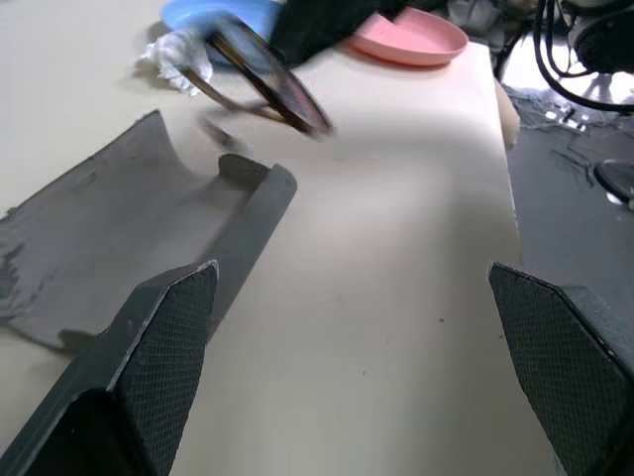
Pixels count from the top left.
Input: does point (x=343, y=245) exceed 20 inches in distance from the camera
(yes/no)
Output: No.
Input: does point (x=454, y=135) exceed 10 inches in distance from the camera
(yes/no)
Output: Yes.
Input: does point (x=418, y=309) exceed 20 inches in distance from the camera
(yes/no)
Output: No.
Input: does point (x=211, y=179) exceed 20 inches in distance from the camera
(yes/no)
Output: No.
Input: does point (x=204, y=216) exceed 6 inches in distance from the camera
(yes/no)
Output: Yes.
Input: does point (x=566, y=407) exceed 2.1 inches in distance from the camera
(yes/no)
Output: Yes.
